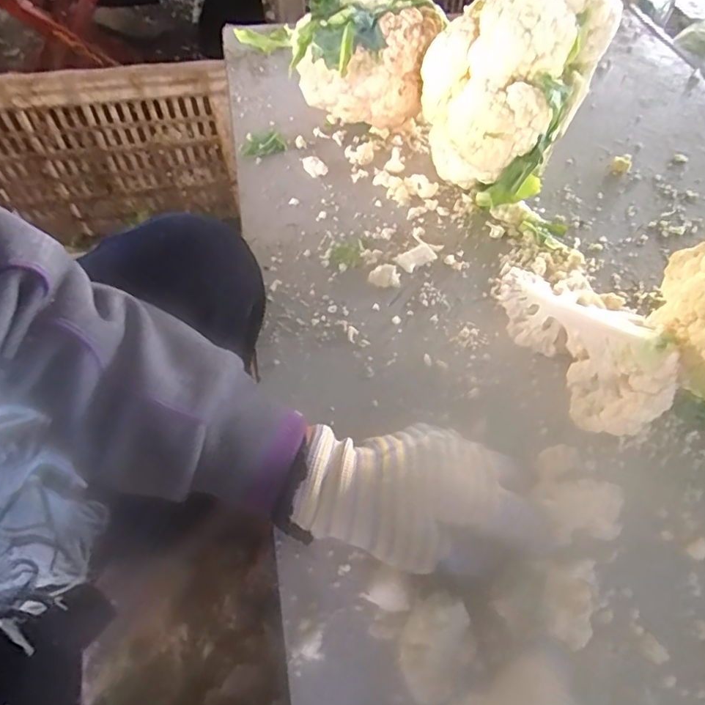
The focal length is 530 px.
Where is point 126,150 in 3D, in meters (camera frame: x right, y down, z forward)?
(-0.324, -0.293, 0.768)

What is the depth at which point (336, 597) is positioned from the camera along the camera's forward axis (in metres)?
0.31

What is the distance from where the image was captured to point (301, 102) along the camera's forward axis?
0.58 m

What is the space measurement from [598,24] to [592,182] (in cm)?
15.0

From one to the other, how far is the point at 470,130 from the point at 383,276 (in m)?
0.14

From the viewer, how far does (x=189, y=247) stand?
1.165ft

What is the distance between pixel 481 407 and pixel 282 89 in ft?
1.47

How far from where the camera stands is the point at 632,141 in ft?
1.77

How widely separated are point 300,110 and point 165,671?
58.6 cm

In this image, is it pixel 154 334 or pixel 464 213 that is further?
pixel 464 213

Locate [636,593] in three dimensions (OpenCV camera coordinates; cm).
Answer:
(16.4, 13.8, 30.3)

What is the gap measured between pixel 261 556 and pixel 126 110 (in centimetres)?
60.4

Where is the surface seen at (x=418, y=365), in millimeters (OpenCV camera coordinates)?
(50, 9, 394)

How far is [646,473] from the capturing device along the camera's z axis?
34.2 cm

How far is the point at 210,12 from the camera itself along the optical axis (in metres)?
1.11

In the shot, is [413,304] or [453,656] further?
[413,304]

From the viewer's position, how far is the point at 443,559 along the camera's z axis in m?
0.28

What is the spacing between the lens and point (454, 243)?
1.515 ft

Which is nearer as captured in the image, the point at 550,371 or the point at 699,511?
the point at 699,511

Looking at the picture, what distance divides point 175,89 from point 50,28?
43.7 cm

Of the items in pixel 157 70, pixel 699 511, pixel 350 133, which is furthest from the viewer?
pixel 157 70

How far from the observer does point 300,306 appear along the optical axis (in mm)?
425

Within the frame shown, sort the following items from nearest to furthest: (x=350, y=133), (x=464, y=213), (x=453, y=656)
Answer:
(x=453, y=656), (x=464, y=213), (x=350, y=133)
